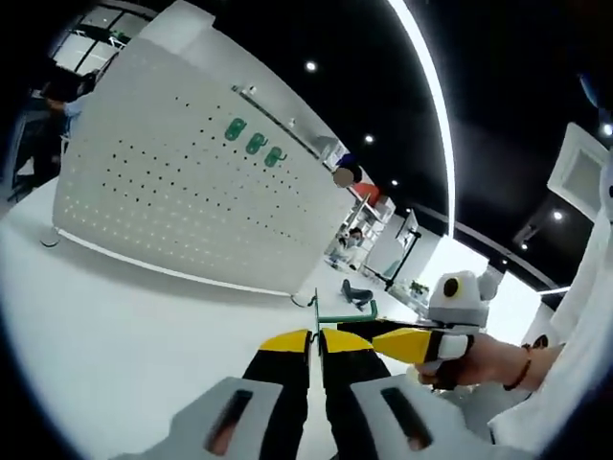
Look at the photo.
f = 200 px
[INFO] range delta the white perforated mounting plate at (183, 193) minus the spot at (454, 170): -73in
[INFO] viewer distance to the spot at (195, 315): 12in
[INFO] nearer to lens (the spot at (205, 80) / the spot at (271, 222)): the spot at (205, 80)
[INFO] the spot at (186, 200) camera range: 12in
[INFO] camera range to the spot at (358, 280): 66in
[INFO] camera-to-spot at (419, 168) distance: 133in
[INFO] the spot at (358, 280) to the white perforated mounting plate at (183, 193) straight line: 62in
